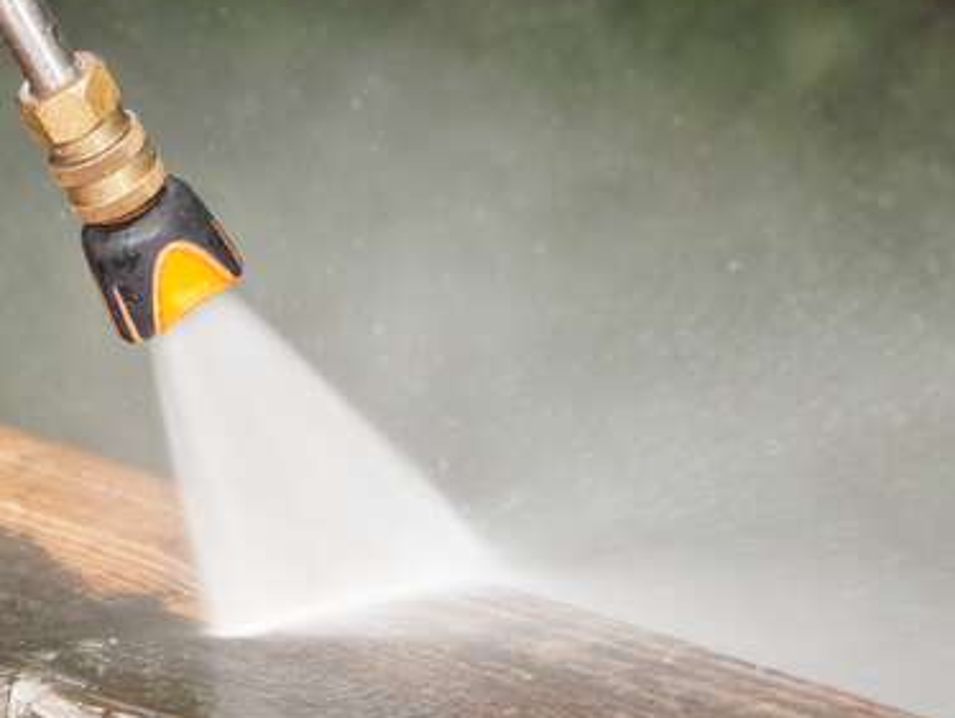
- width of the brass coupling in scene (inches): 1
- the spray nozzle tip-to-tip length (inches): 2
